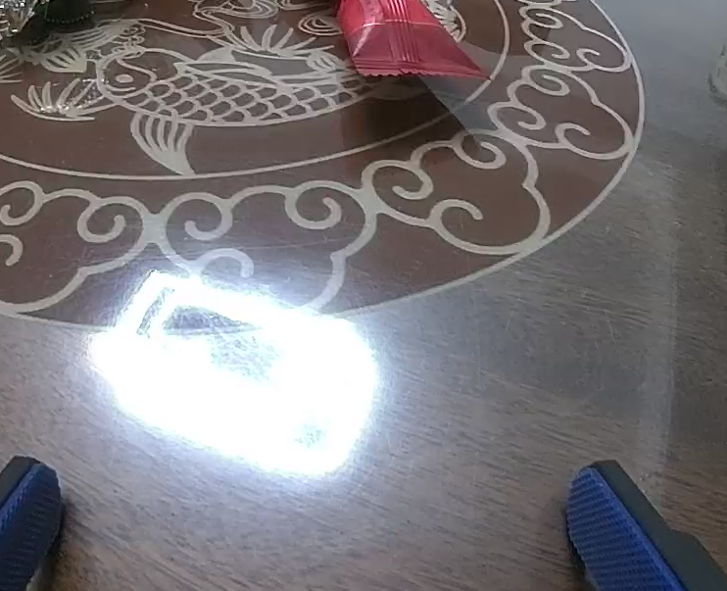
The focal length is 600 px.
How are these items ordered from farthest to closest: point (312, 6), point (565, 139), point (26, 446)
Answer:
point (312, 6) > point (565, 139) > point (26, 446)

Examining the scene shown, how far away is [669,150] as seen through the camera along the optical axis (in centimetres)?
18.9

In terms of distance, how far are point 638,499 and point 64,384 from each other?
121mm

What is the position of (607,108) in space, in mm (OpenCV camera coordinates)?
(90, -67, 200)

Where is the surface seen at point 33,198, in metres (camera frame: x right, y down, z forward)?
(-0.096, -0.029, 0.156)

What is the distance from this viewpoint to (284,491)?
11.5 cm

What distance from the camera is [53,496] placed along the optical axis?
102 millimetres

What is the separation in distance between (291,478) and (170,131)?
0.114 m

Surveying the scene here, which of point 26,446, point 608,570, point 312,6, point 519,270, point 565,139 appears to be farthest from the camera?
point 312,6

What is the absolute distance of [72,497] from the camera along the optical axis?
0.109m

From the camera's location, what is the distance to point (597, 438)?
12.6 centimetres

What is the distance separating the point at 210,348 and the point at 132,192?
0.057 metres

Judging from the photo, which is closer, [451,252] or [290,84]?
[451,252]

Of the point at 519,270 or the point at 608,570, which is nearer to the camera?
the point at 608,570

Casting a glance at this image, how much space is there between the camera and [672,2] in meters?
0.272

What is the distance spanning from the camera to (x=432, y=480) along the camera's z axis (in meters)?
0.119

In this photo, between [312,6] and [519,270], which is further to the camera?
[312,6]

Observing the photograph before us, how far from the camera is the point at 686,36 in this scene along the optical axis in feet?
0.814

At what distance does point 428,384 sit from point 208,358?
0.049 meters

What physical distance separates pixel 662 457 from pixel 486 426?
0.044 metres

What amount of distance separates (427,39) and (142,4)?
13.3 cm

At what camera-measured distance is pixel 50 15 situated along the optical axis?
206 millimetres

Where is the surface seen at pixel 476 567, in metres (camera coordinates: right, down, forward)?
(0.023, 0.053, 0.109)
